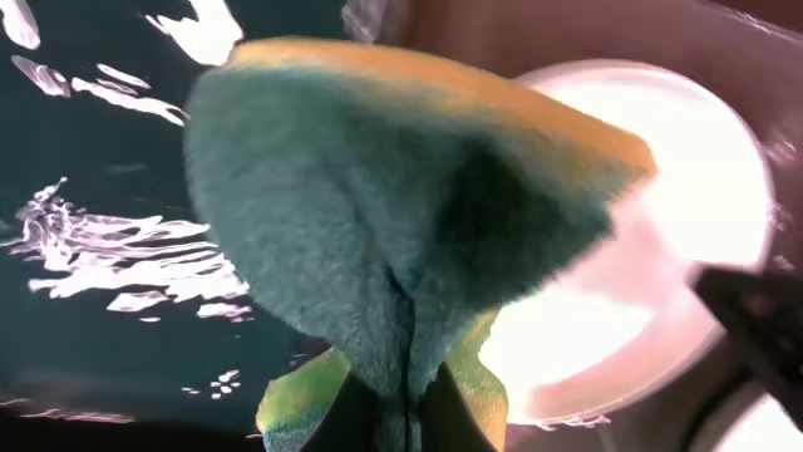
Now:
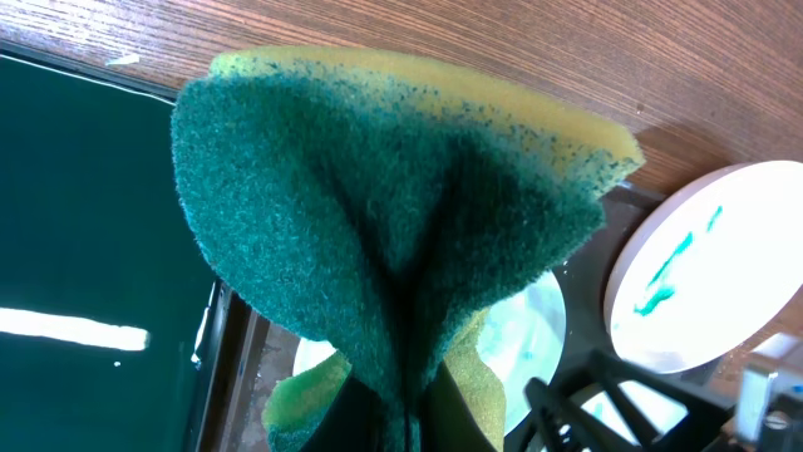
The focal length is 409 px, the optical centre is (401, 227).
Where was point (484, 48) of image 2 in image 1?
out of view
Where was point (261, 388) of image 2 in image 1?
hidden
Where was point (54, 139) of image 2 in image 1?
out of view
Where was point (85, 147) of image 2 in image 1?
out of view
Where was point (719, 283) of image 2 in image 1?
out of view
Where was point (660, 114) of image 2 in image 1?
out of view
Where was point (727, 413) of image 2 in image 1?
out of view
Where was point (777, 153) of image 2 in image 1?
out of view
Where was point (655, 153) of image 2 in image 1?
out of view
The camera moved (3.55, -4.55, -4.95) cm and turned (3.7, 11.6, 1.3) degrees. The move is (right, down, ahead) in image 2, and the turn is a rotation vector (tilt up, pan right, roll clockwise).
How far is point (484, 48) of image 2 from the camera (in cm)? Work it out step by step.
Match in image 1: out of view, so can't triangulate
Estimated depth: about 22.6 cm
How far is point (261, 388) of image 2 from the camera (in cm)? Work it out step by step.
Match in image 1: hidden, so can't triangulate
Estimated depth: about 25.2 cm
